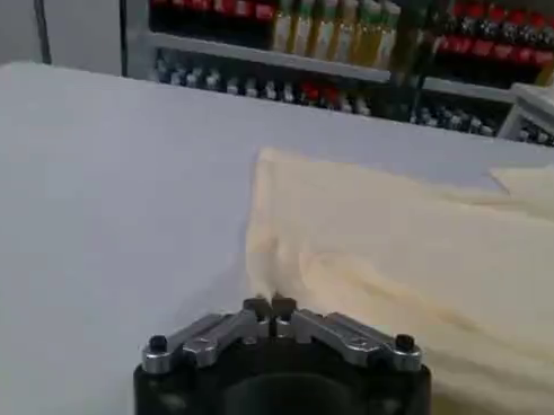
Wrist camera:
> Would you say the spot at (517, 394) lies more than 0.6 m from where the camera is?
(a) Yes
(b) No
(b) No
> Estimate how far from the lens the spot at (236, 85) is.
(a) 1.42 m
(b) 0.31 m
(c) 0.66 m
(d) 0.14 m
(a) 1.42 m
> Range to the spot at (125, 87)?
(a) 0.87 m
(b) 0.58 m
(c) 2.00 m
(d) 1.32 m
(b) 0.58 m
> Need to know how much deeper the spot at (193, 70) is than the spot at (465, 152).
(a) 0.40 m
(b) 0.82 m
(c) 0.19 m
(b) 0.82 m
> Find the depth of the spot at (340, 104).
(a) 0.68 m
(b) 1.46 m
(b) 1.46 m
